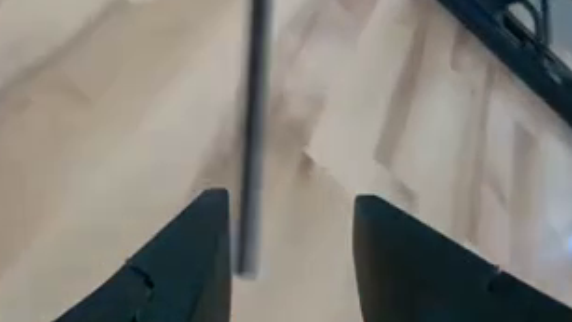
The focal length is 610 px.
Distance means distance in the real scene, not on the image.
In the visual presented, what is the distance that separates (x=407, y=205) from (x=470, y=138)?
13.2 centimetres

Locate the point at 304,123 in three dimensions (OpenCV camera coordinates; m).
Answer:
(0.011, -0.024, 0.387)

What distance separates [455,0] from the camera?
611 millimetres

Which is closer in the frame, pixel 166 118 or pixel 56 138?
pixel 56 138

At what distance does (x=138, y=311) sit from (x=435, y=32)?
0.548 meters

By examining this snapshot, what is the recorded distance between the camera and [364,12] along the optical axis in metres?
0.508

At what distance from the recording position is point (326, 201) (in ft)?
1.190

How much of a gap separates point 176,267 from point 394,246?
31mm

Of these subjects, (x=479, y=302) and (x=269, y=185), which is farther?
(x=269, y=185)

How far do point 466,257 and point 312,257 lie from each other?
0.825 ft

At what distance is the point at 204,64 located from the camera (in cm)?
35.4

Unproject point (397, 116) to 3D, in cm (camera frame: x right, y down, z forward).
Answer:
(8.3, -3.4, 46.0)

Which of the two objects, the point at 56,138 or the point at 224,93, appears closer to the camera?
the point at 56,138

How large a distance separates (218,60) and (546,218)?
0.321 metres

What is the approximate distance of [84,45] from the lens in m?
0.304

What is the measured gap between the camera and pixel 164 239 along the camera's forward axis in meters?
0.084

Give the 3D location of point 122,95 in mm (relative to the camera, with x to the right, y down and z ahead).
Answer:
(-85, -34, 304)

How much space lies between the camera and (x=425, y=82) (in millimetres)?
514

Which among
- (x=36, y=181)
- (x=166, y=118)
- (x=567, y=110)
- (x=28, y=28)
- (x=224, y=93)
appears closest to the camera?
(x=36, y=181)

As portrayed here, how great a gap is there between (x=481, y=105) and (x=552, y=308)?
1.674ft

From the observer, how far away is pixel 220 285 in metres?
0.089

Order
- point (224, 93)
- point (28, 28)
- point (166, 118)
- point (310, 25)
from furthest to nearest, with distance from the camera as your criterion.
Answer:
point (310, 25) > point (224, 93) > point (166, 118) > point (28, 28)

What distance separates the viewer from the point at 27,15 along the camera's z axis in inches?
11.40
